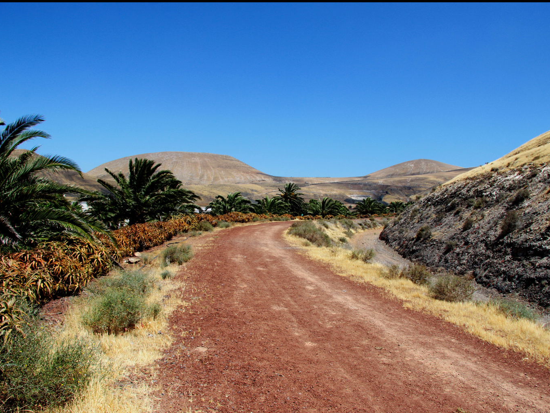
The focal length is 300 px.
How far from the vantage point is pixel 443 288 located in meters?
8.16

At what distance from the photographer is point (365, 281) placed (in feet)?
31.6

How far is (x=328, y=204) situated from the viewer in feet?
136

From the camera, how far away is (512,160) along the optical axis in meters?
19.0

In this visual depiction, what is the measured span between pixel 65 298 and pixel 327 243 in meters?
14.0

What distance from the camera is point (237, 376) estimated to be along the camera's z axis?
4.05 metres

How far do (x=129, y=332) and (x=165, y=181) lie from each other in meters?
14.3

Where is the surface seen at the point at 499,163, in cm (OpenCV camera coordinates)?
(1586, -305, 2080)

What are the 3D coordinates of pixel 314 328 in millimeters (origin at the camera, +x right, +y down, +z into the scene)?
(772, 2365, 5782)

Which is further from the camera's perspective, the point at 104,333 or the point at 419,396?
the point at 104,333

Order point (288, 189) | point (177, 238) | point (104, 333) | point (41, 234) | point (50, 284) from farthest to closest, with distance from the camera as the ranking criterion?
1. point (288, 189)
2. point (177, 238)
3. point (41, 234)
4. point (50, 284)
5. point (104, 333)

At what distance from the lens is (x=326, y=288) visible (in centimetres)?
869

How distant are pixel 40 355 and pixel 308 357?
3.37 metres

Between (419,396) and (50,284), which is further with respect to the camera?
(50,284)

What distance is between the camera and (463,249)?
14759 millimetres

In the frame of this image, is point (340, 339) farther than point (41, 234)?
No

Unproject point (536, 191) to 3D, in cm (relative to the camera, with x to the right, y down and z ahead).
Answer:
(1227, -67, 1370)

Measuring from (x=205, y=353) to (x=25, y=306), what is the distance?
2.58 metres

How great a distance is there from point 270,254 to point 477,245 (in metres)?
9.88

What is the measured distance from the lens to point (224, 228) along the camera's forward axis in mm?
23351

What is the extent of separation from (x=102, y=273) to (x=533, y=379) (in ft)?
30.8

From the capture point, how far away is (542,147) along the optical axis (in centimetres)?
1785

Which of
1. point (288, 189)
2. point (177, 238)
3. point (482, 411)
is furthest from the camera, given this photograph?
point (288, 189)
